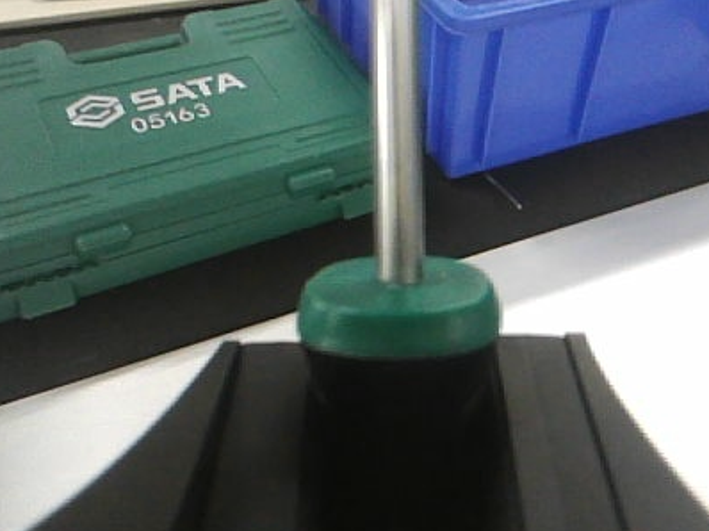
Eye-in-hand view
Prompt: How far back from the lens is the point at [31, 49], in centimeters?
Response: 74 cm.

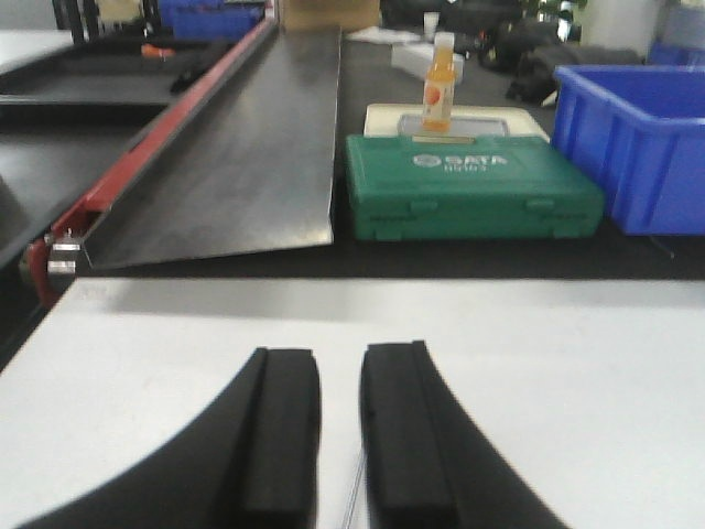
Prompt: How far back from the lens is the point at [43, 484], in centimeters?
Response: 45 cm.

